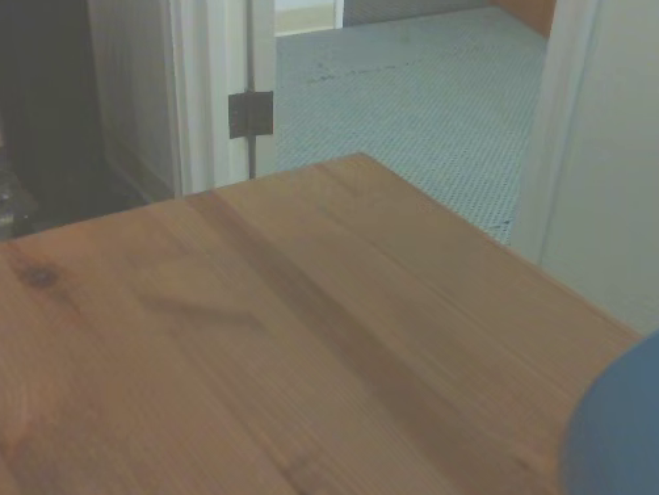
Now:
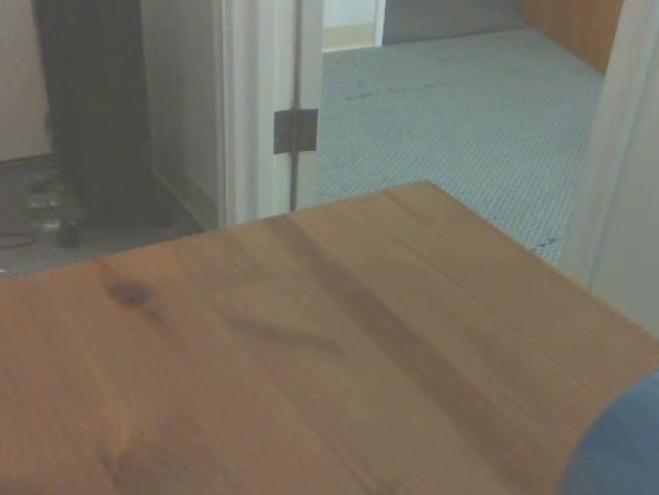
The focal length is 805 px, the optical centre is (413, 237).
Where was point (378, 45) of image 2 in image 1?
[339, 27]
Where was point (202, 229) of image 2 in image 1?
hidden
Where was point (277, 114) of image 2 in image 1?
[231, 98]
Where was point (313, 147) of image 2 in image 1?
[269, 131]
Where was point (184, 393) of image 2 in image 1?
[90, 374]
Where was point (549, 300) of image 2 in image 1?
[479, 267]
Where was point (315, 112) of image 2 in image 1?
[271, 94]
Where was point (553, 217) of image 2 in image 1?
[517, 194]
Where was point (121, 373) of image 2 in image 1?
[24, 356]
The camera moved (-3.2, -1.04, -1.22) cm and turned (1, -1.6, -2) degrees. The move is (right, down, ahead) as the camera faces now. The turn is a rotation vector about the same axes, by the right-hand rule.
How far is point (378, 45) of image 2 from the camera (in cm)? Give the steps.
In image 1: (339, 27)
Lens distortion: small
Without the rotation = (339, 27) rotated by (-1, 1.6, 2) degrees = (369, 40)
Parallax in x = 369 − 378 = -9 px, too small to triangulate
Depth ≈ 307.1 cm
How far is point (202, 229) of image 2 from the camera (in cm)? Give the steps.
In image 1: hidden, so can't triangulate
Depth ≈ 194.0 cm
